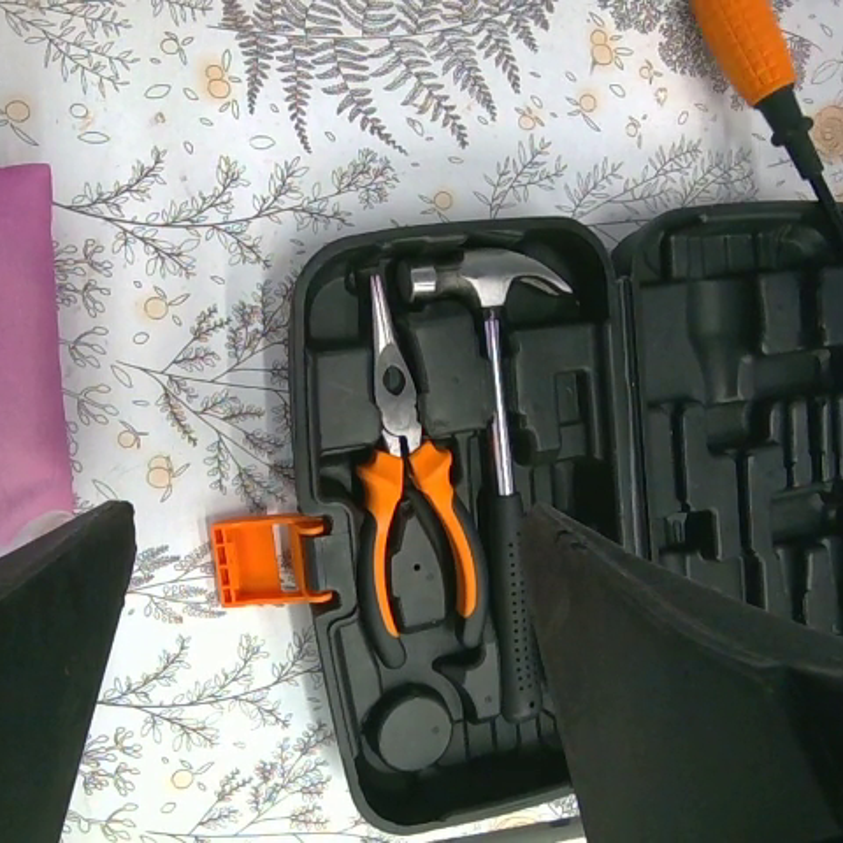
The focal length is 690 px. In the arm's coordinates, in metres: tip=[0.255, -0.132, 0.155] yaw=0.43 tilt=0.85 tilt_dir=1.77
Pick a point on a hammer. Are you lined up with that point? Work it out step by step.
Hammer: pixel (483, 276)
Going straight down, the gripper lands at: (243, 454)
Error right in the picture ~ 0.097 m
Error up in the picture ~ 0.075 m
Picture right, in the arm's axes = (cos(yaw), sin(yaw)) = (cos(0.43), sin(0.43)) = (0.909, 0.417)
Picture up, in the arm's axes = (-sin(yaw), cos(yaw)) = (-0.417, 0.909)
Move = error right * picture right + error up * picture up = 0.097 * (0.909, 0.417) + 0.075 * (-0.417, 0.909) = (0.057, 0.109) m
Target = tip + move = (0.255, -0.132) + (0.057, 0.109) = (0.312, -0.023) m
Length of the move = sqrt(0.057**2 + 0.109**2) = 0.123 m
Lined up (within 0.02 m)? 0.123 >= 0.02, so no
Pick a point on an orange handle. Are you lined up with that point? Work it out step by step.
Orange handle: pixel (742, 30)
Going straight down, the gripper lands at: (243, 454)
Error right in the picture ~ 0.224 m
Error up in the picture ~ 0.192 m
Picture right, in the arm's axes = (cos(yaw), sin(yaw)) = (cos(0.43), sin(0.43)) = (0.909, 0.417)
Picture up, in the arm's axes = (-sin(yaw), cos(yaw)) = (-0.417, 0.909)
Move = error right * picture right + error up * picture up = 0.224 * (0.909, 0.417) + 0.192 * (-0.417, 0.909) = (0.124, 0.268) m
Target = tip + move = (0.255, -0.132) + (0.124, 0.268) = (0.379, 0.136) m
Length of the move = sqrt(0.124**2 + 0.268**2) = 0.295 m
Lined up (within 0.02 m)? 0.295 >= 0.02, so no
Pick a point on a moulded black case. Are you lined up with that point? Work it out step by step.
Moulded black case: pixel (698, 399)
Going straight down, the gripper lands at: (243, 454)
Error right in the picture ~ 0.214 m
Error up in the picture ~ 0.024 m
Picture right, in the arm's axes = (cos(yaw), sin(yaw)) = (cos(0.43), sin(0.43)) = (0.909, 0.417)
Picture up, in the arm's axes = (-sin(yaw), cos(yaw)) = (-0.417, 0.909)
Move = error right * picture right + error up * picture up = 0.214 * (0.909, 0.417) + 0.024 * (-0.417, 0.909) = (0.185, 0.111) m
Target = tip + move = (0.255, -0.132) + (0.185, 0.111) = (0.440, -0.021) m
Length of the move = sqrt(0.185**2 + 0.111**2) = 0.216 m
Lined up (within 0.02 m)? 0.216 >= 0.02, so no
